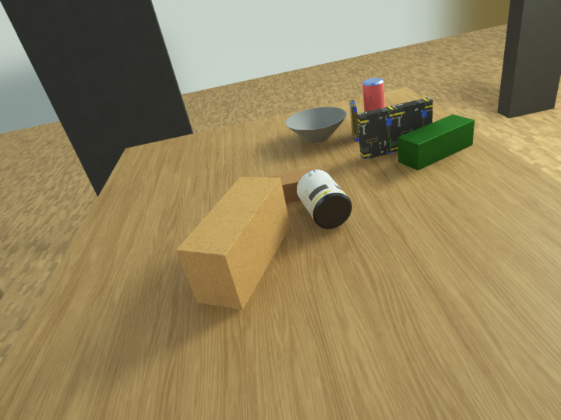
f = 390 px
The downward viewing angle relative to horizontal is 32 degrees.
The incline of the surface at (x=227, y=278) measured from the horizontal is 90 degrees.
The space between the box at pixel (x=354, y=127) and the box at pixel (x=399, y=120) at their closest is 3.3 inches.
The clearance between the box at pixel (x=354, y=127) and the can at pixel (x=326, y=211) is 10.6 inches.
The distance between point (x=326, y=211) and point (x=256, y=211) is 5.6 inches.
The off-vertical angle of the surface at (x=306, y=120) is 42 degrees.
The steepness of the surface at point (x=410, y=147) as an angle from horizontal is 90 degrees.
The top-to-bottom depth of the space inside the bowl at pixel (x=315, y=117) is 2.1 inches.
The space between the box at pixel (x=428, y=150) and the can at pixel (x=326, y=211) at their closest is 7.5 inches.
